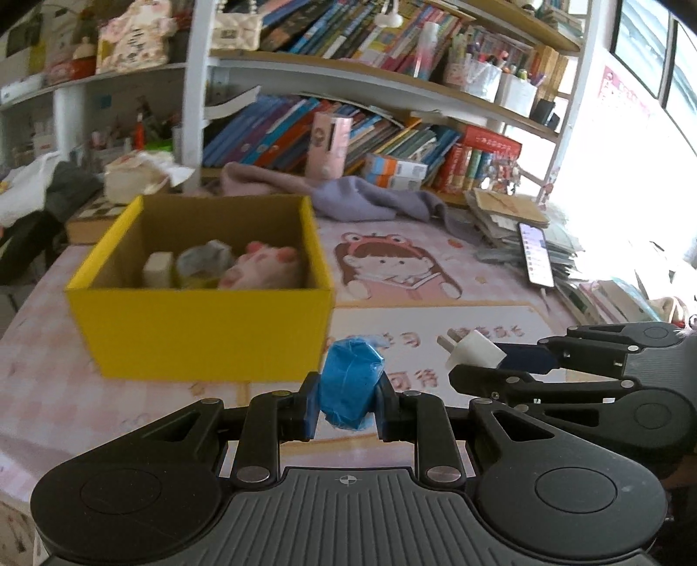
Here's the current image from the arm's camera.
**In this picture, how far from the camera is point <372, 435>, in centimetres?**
29.1 centimetres

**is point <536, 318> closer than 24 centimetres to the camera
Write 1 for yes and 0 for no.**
0

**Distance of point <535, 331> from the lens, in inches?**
18.9 inches

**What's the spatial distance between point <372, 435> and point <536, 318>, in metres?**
0.393 metres

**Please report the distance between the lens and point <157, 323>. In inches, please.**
9.4 inches

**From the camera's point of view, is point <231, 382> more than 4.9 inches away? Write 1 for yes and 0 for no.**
1

